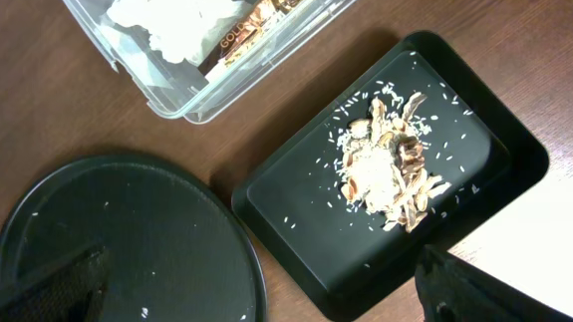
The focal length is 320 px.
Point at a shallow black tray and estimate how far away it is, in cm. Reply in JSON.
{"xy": [348, 260], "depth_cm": 36.8}
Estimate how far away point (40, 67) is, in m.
0.422
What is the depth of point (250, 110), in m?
0.381
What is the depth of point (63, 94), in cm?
41.8
